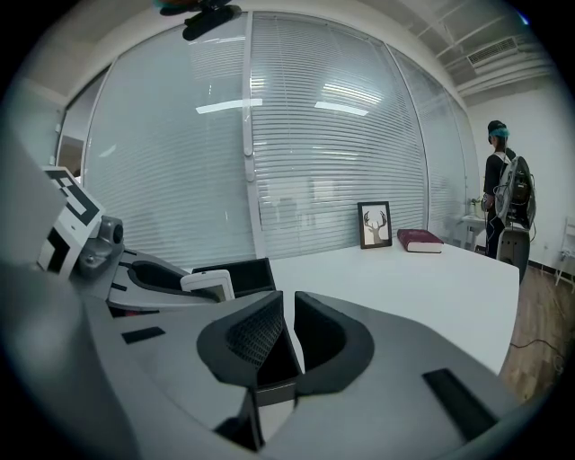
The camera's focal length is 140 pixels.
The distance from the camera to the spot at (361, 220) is 54.9 centimetres.
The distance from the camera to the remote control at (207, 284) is 12.1 centimetres.
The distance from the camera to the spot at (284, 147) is 48.8 centimetres.
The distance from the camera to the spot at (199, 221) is 48.0 centimetres.
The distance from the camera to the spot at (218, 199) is 48.0 centimetres.
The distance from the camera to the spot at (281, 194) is 51.7 centimetres.
